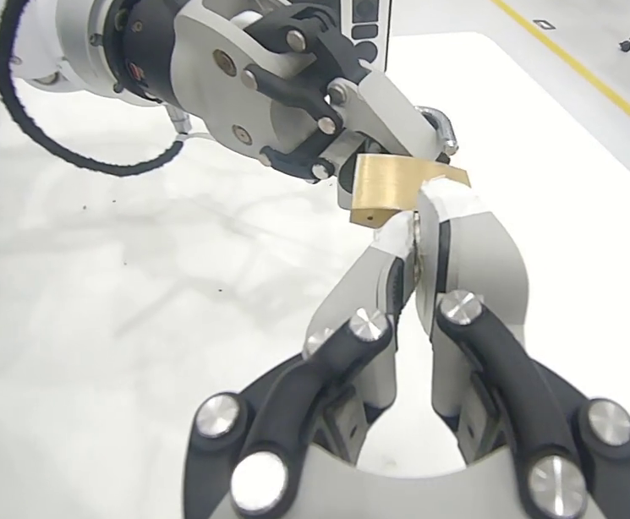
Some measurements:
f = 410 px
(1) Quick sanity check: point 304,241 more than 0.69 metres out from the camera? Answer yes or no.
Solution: no
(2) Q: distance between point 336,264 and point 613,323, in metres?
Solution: 0.228 metres
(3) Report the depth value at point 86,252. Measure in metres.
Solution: 0.327 metres
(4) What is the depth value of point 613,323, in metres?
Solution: 0.289 metres
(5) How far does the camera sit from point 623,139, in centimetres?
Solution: 151.7 centimetres
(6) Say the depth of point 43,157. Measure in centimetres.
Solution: 37.9 centimetres
